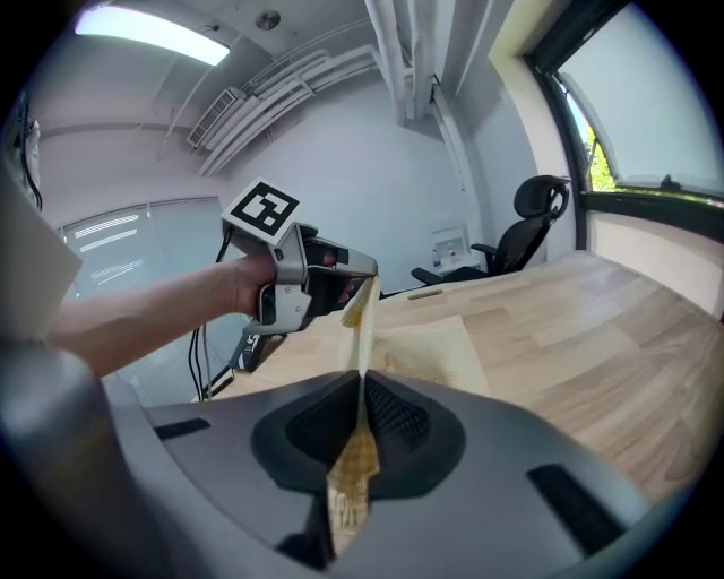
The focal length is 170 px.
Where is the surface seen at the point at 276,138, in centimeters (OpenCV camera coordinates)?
(-117.4, -203.7, 174.6)

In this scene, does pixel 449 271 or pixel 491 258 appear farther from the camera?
pixel 449 271

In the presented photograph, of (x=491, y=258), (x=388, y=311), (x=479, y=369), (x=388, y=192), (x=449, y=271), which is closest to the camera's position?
(x=479, y=369)

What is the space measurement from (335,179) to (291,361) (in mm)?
1999

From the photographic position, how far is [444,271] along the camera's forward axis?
4.766ft

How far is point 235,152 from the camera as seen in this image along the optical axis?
1.67 metres

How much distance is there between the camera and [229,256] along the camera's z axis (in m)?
2.19

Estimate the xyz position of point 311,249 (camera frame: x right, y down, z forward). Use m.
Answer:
(-0.055, -0.041, 0.180)

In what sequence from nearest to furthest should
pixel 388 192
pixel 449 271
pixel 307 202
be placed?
pixel 449 271 → pixel 388 192 → pixel 307 202

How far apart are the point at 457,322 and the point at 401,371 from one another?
18.0cm

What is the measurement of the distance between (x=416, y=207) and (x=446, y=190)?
0.36 meters

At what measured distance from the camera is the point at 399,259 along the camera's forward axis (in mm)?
1928

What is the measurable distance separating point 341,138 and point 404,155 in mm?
768

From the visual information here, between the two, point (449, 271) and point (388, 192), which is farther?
point (388, 192)

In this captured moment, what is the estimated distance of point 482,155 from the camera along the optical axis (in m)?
1.01

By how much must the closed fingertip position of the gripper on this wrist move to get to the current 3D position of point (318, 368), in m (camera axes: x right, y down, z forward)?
(-0.097, 0.142, 0.271)

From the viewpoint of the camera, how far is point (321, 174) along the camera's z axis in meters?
1.80

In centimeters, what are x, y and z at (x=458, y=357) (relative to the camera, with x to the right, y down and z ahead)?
(17.3, 12.8, 26.9)

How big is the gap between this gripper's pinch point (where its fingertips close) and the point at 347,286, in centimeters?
13.1

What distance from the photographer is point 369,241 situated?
1948mm

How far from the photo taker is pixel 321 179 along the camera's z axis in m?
1.82

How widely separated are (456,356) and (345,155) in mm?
2170

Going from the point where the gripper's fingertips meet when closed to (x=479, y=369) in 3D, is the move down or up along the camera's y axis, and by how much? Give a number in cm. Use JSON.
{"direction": "down", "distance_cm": 8.2}

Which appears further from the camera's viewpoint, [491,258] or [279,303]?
[491,258]

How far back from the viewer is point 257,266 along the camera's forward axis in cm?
15.5

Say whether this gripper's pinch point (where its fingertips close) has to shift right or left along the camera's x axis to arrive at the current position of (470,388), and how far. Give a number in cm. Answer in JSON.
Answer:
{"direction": "right", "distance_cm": 16.8}

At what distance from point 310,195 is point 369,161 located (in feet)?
2.68
